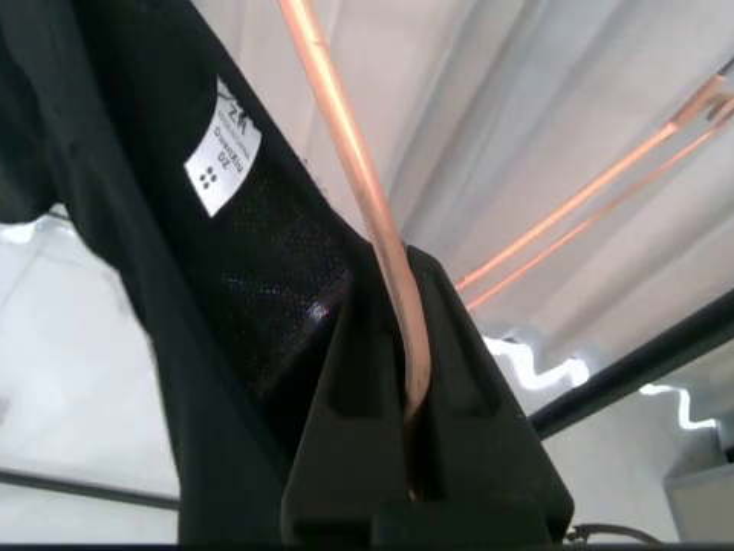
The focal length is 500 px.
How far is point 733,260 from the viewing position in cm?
104.9

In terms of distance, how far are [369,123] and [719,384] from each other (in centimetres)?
129.6

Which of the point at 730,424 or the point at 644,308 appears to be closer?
the point at 644,308

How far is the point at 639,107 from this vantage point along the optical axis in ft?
2.710

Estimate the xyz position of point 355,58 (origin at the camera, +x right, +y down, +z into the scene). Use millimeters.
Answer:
(-20, -370, 845)

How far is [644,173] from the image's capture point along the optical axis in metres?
0.925

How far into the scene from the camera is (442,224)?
42.24 inches

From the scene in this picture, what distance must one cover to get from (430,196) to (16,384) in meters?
0.931

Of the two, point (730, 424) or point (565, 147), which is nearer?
point (565, 147)

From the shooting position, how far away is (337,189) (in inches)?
43.47

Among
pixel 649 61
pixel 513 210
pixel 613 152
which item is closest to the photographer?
pixel 649 61

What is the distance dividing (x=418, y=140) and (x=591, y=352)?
0.844 meters

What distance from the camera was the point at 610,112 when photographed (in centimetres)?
84.0

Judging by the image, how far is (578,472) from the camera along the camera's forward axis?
4.297 feet

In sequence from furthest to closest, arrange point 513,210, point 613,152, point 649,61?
1. point 513,210
2. point 613,152
3. point 649,61

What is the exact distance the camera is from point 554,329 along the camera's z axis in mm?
1339

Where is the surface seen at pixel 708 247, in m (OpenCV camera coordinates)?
(0.692, -0.057, 1.017)

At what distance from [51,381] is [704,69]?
51.64 inches

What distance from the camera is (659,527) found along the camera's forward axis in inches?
50.78

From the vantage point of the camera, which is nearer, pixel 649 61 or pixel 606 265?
pixel 649 61

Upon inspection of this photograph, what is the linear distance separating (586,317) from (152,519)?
1.080m

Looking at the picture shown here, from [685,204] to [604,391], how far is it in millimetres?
808

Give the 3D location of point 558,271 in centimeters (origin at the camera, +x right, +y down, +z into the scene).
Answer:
(45.1, -0.9, 118.2)
